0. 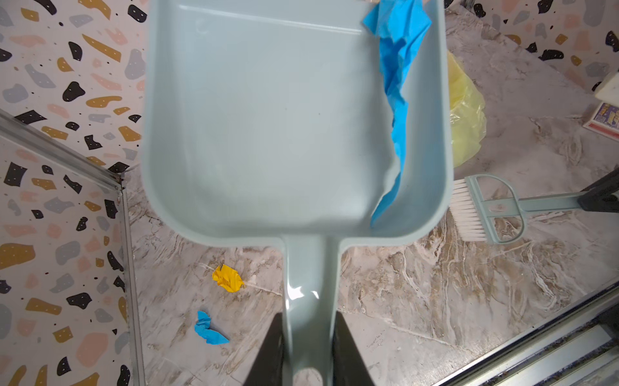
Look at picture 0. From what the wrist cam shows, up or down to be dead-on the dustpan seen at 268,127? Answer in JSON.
{"answer": "up"}
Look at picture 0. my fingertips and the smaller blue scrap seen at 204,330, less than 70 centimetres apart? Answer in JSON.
{"answer": true}
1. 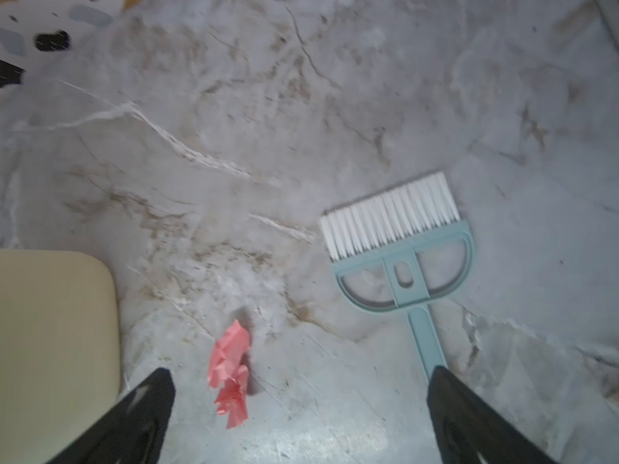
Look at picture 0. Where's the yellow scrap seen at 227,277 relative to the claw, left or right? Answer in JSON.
{"answer": "left"}
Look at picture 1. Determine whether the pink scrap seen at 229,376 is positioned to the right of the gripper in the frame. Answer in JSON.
{"answer": false}
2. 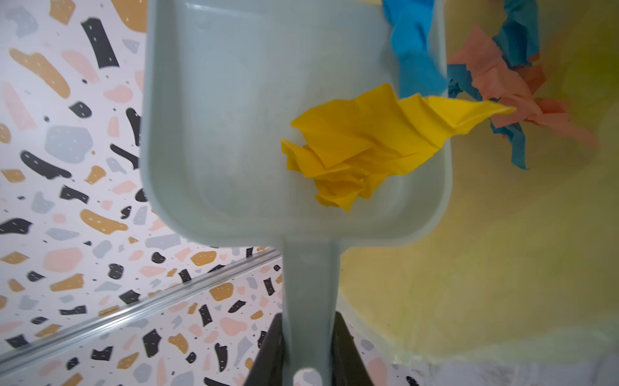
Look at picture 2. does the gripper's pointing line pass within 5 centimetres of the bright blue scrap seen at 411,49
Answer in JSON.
{"answer": false}
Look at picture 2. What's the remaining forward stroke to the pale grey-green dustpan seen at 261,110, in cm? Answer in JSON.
{"answer_cm": 5.5}
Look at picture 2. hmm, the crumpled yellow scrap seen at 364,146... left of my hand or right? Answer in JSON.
{"answer": "right"}
